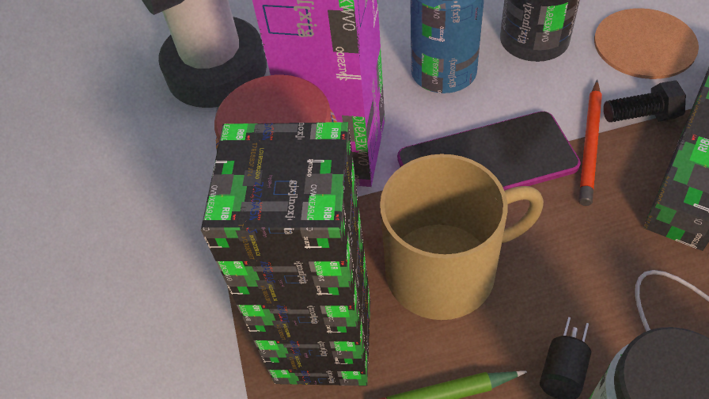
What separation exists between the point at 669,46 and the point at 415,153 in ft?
0.917

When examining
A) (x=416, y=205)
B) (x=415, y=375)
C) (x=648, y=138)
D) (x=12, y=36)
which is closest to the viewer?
(x=415, y=375)

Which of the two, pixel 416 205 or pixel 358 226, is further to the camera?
pixel 416 205

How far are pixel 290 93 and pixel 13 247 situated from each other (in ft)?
0.994

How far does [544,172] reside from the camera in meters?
0.583

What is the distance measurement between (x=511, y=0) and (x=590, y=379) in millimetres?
346

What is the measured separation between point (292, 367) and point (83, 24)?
491mm

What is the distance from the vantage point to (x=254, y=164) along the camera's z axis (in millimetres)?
351

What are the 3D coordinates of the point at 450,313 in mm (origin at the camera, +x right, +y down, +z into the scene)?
(72, 85, 512)

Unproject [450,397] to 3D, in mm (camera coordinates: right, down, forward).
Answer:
(67, 137, 477)

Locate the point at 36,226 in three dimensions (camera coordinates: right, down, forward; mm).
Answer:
(-279, 23, 602)

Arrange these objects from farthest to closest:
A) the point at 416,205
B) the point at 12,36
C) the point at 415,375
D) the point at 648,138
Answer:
the point at 12,36 → the point at 648,138 → the point at 416,205 → the point at 415,375

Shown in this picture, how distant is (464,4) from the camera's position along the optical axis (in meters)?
0.567

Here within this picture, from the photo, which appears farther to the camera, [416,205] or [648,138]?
[648,138]

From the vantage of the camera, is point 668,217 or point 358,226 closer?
point 358,226

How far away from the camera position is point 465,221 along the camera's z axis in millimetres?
549

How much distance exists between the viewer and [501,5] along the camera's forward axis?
722 millimetres

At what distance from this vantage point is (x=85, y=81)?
0.703 m

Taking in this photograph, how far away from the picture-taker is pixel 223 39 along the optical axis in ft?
2.082

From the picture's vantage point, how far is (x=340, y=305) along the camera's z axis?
1.281ft

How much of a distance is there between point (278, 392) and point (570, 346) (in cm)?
20.7

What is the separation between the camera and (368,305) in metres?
0.508

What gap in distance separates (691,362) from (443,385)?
0.574 ft
